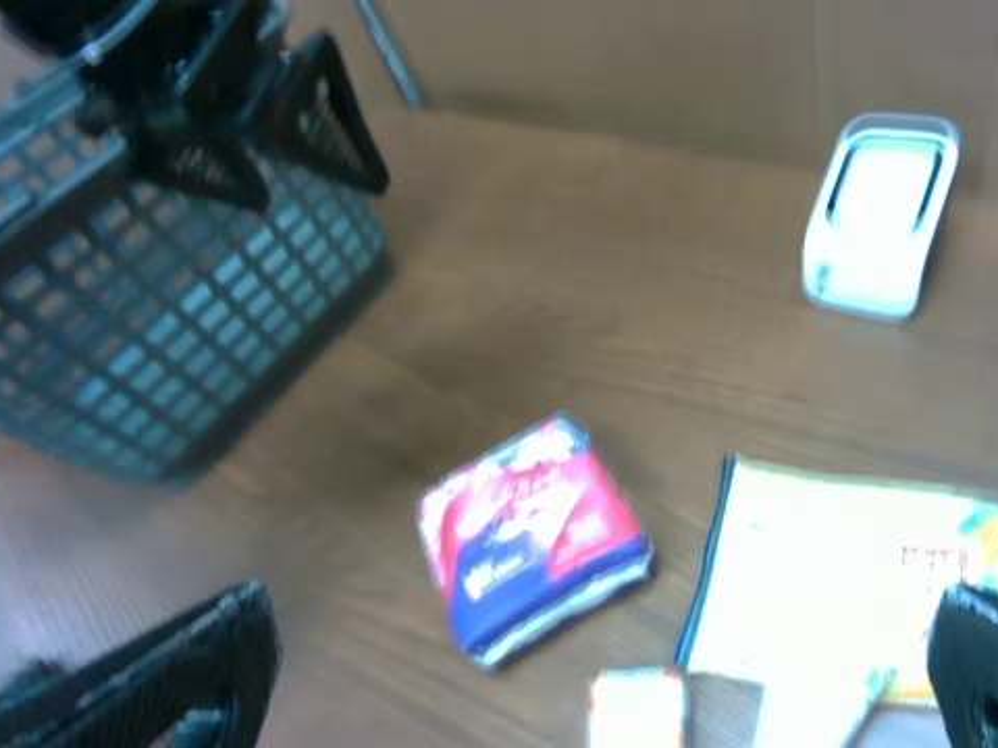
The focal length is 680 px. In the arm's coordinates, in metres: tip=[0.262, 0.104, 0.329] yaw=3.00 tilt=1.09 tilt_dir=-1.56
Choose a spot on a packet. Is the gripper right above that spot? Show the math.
Packet: pixel (535, 541)
Going straight down, the gripper lands: below the picture
Error right in the picture ≈ -0.130 m
Error up in the picture ≈ 0.140 m
Picture right, in the arm's axes = (cos(yaw), sin(yaw)) = (cos(3.00), sin(3.00)) = (-0.990, 0.141)
Picture up, in the arm's axes = (-sin(yaw), cos(yaw)) = (-0.141, -0.990)
Move = error right × picture right + error up × picture up = -0.130 × (-0.990, 0.141) + 0.140 × (-0.141, -0.990) = (0.109, -0.157) m
Goal = tip + move = (0.262, 0.104) + (0.109, -0.157) = (0.371, -0.053) m
Length of the move = √(0.109² + (-0.157)²) = 0.191 m
Lined up (within 0.02 m)? 0.191 ≥ 0.02, so no
